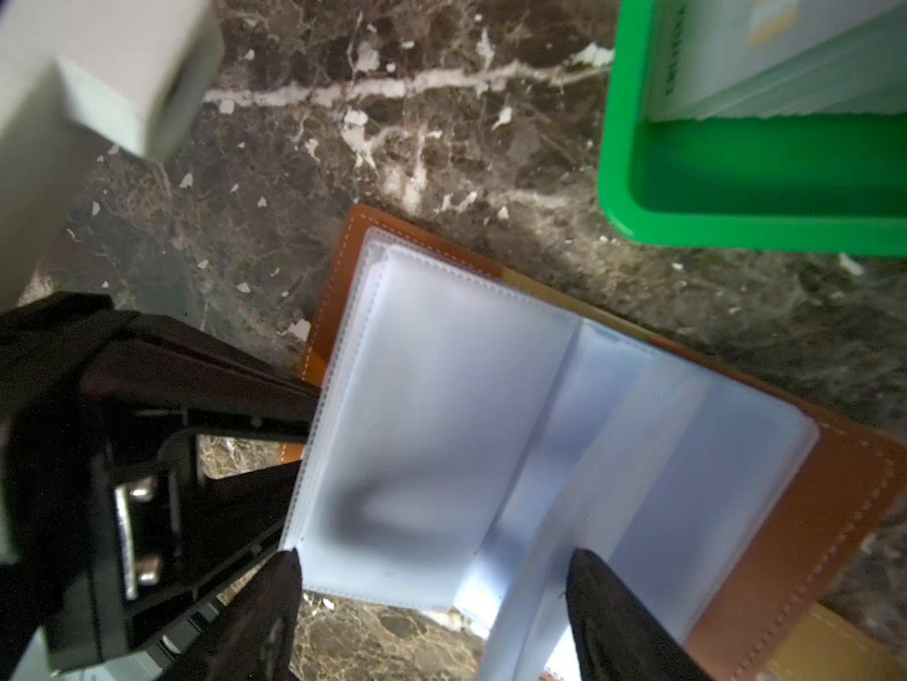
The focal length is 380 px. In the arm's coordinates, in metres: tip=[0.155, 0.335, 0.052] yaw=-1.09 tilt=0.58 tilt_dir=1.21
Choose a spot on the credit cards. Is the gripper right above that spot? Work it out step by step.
Credit cards: at (809, 53)
Spot straight below the gripper: (453, 533)
Offset right in the picture ≈ 0.072 m
Offset up in the picture ≈ 0.102 m
Picture right, in the arm's axes = (cos(yaw), sin(yaw)) = (cos(-1.09), sin(-1.09)) = (0.462, -0.887)
Picture up, in the arm's axes = (-sin(yaw), cos(yaw)) = (0.887, 0.462)
Move = offset right × picture right + offset up × picture up = 0.072 × (0.462, -0.887) + 0.102 × (0.887, 0.462) = (0.124, -0.017) m
New position = tip + move = (0.155, 0.335) + (0.124, -0.017) = (0.279, 0.318) m
Distance to move = √(0.124² + (-0.017)²) = 0.125 m
Lined up (within 0.02 m)? 0.125 ≥ 0.02, so no
